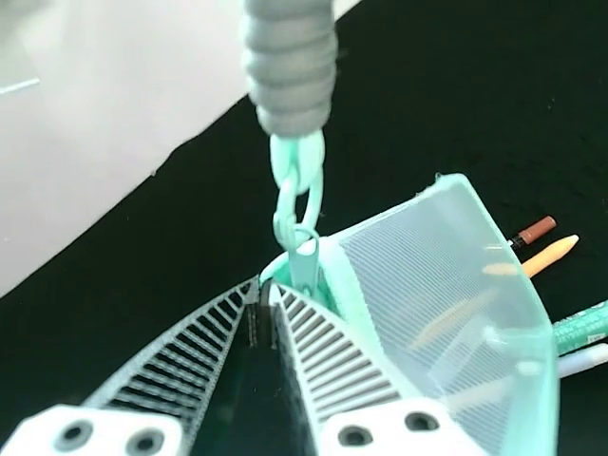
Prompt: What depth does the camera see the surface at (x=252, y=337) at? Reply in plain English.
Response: The surface at (x=252, y=337) has a depth from the camera of 12.7 cm.

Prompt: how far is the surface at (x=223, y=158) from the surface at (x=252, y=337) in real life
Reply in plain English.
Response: Taking depth into account, the surface at (x=252, y=337) and the surface at (x=223, y=158) are 32.2 cm apart.

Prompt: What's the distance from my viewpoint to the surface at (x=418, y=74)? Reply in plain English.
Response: Seen from the camera, the surface at (x=418, y=74) lies at a depth of 37.8 cm.

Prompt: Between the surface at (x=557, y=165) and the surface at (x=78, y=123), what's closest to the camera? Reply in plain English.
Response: Measured from the camera, the closer of the surface at (x=557, y=165) and the surface at (x=78, y=123) is the surface at (x=557, y=165).

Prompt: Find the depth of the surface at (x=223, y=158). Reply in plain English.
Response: The distance between the lens and the surface at (x=223, y=158) is 42.8 cm.

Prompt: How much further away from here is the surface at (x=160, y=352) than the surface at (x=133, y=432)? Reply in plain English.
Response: The depth offset of the surface at (x=160, y=352) relative to the surface at (x=133, y=432) is 2.5 cm.

